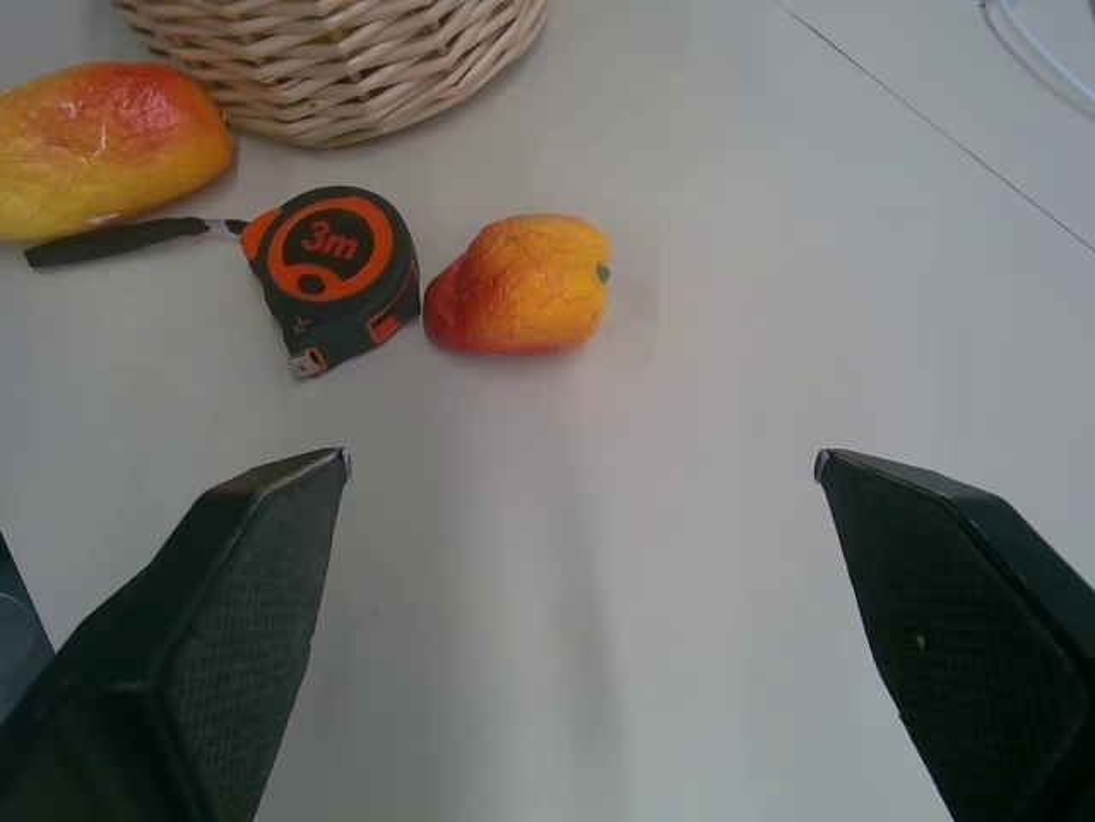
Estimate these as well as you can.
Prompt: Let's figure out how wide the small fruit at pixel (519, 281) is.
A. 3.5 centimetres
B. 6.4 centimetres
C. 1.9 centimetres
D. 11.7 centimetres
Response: B

